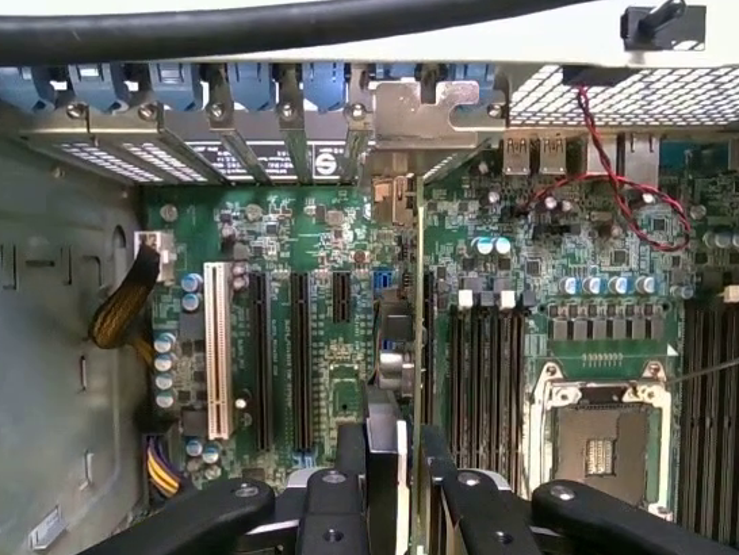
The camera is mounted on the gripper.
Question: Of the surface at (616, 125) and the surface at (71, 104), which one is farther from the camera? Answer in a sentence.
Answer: That would be the surface at (616, 125).

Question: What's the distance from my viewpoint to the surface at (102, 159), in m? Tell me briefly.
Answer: Looks like 0.190 m.

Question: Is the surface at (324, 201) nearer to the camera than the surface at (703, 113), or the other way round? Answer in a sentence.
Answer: The surface at (703, 113) is in front.

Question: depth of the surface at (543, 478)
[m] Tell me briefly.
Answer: Depth: 0.278 m.

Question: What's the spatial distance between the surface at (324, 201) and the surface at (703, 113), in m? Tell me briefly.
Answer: About 0.167 m.

